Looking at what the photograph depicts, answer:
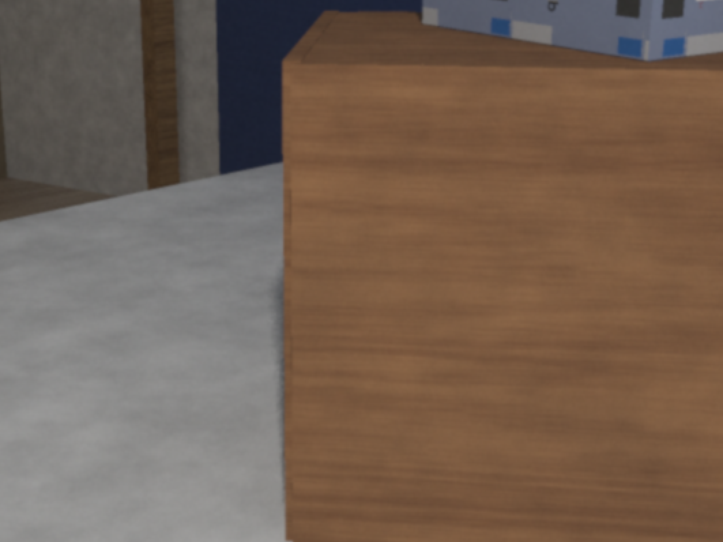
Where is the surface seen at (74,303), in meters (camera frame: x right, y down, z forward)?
(-0.223, 0.025, 0.984)

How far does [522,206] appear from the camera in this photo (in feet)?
1.91

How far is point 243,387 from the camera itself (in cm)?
83.3

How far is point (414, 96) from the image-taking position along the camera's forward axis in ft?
1.87

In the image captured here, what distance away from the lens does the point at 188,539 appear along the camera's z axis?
64.6 cm

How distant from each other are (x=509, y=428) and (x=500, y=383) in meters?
0.02

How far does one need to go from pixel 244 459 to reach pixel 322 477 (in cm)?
11.4

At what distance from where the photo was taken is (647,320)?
593mm

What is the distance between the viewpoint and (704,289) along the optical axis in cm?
58.7

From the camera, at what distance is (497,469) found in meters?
0.62

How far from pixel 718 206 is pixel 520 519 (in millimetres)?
179

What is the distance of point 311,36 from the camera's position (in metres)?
0.65

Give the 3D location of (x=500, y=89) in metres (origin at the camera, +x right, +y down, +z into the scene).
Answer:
(0.061, -0.080, 0.565)

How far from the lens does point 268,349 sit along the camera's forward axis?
35.33 inches

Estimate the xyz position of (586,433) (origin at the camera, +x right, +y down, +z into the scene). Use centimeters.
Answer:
(10.7, 7.7, 61.3)
